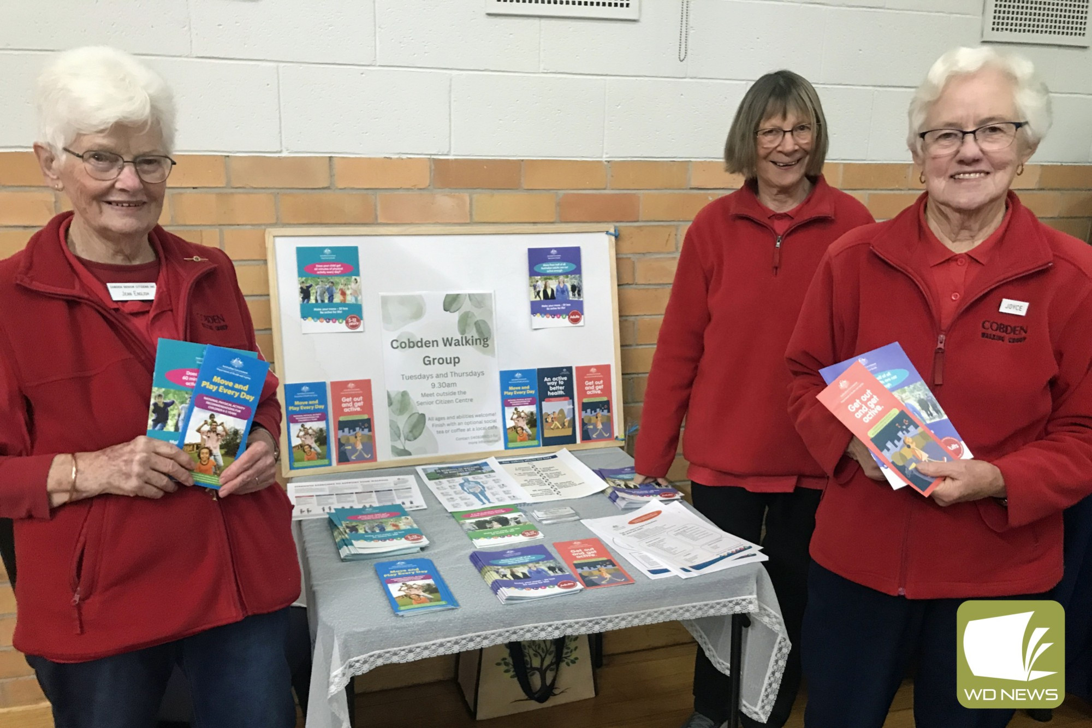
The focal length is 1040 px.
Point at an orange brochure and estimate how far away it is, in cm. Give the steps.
Position in the image: (884, 425)
Edge pixels: (836, 378), (939, 481)
Span in the image = √((939 − 836)² + (481 − 378)²) = 146 px
True span ≈ 21.8 cm
Depth = focal length × true span / span in the image = 1040 × 21.8 / 146 = 155.3 cm
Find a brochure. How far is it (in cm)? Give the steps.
Position in the image: (906, 395)
Edge pixels: (865, 352), (962, 459)
Span in the image = √((962 − 865)² + (459 − 352)²) = 144 px
True span ≈ 21.5 cm
Depth = focal length × true span / span in the image = 1040 × 21.5 / 144 = 155.3 cm
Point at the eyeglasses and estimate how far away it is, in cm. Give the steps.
Position in the image: (117, 163)
Edge pixels: (61, 148), (169, 170)
Span in the image = √((169 − 61)² + (170 − 148)²) = 110 px
True span ≈ 15.4 cm
Depth = focal length × true span / span in the image = 1040 × 15.4 / 110 = 145.6 cm
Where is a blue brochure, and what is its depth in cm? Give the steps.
Position in the image: (221, 411)
Edge pixels: (201, 484), (237, 351)
Span in the image = √((237 − 201)² + (484 − 351)²) = 138 px
True span ≈ 20.1 cm
Depth = focal length × true span / span in the image = 1040 × 20.1 / 138 = 151.5 cm
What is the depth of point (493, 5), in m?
2.29
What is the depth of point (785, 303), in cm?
195.0
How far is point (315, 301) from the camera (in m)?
2.26
